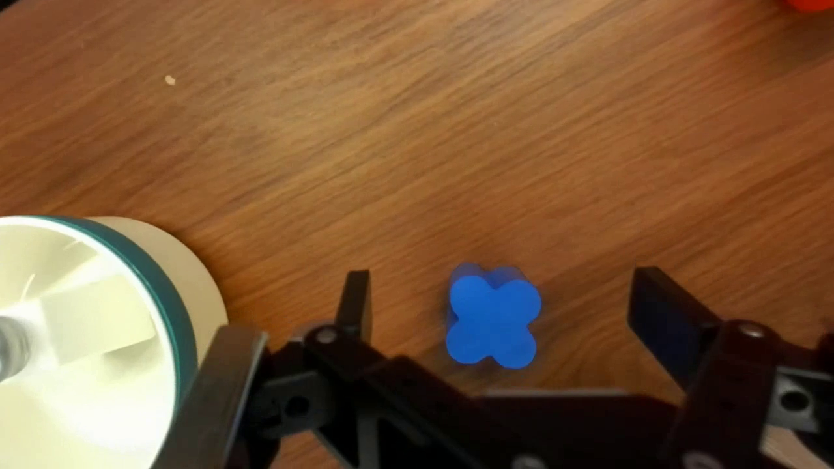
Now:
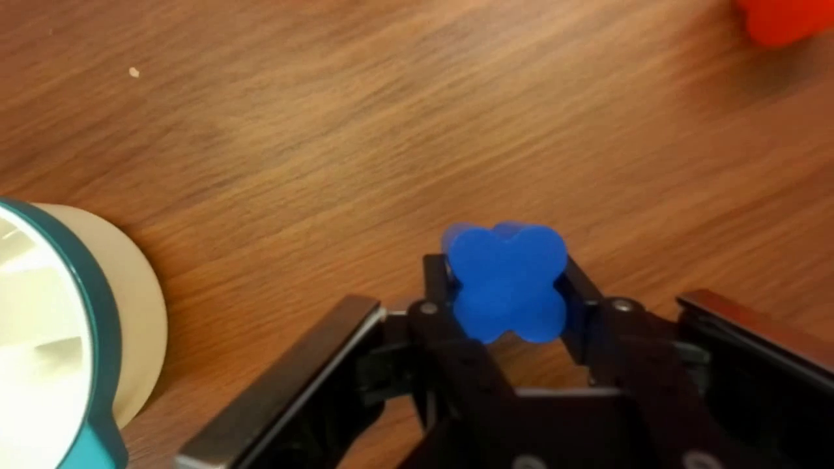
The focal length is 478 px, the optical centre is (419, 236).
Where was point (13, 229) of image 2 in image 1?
[72, 241]
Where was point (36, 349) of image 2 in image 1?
[103, 356]
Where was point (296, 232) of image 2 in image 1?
[345, 227]
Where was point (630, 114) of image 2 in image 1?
[669, 89]
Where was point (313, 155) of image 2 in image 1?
[356, 150]
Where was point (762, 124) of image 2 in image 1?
[801, 89]
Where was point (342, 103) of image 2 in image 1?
[381, 96]
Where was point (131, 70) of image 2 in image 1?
[168, 78]
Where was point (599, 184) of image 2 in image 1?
[640, 160]
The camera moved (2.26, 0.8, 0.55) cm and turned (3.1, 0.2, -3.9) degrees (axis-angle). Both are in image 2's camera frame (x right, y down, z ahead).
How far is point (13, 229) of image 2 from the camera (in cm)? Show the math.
In image 1: (72, 241)
Lens distortion: small
With the camera's turn undone = (72, 241) rotated by (-3.1, -0.2, 3.9) degrees = (69, 243)
Shift in x = 69 - 13 = 56 px
Pixels from centre = 69 - 419 = -350 px
Depth = (focal length * move right - pixels from centre * move ahead) / shift = (478 * 2.26 - (-350) * 0.55) / 56 = (1080.28 - (-192.5)) / 56 = 1272.78 / 56 = 22.7 cm
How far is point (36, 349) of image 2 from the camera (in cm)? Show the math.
In image 1: (103, 356)
Lens distortion: small
With the camera's turn undone = (103, 356) rotated by (-3.1, -0.2, 3.9) degrees = (88, 362)
Shift in x = 88 - 36 = 52 px
Pixels from centre = 88 - 419 = -331 px
Depth = (focal length * move right - pixels from centre * move ahead) / shift = (478 * 2.26 - (-331) * 0.55) / 52 = (1080.28 - (-182.05)) / 52 = 1262.33 / 52 = 24.3 cm
